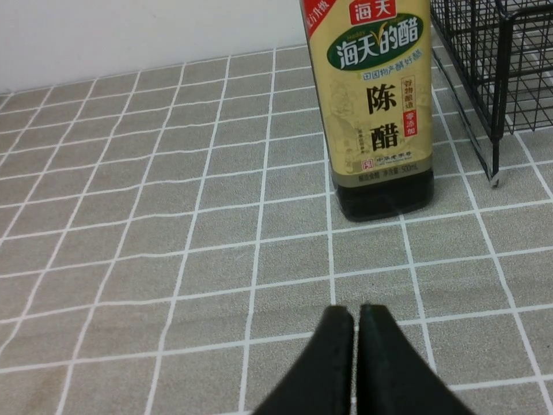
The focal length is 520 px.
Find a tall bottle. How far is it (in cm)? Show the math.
Position in the image: (377, 114)
Edges: (320, 110), (431, 108)
Apparent size = sqrt((431 - 320)**2 + (110 - 108)**2) = 111 px
True size ~ 6.2 cm
Distance from the camera = focal length * true size / apparent size = 520 * 6.2 / 111 = 29.0 cm
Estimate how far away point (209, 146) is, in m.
0.444
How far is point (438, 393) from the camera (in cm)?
8.0
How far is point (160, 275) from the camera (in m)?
0.339
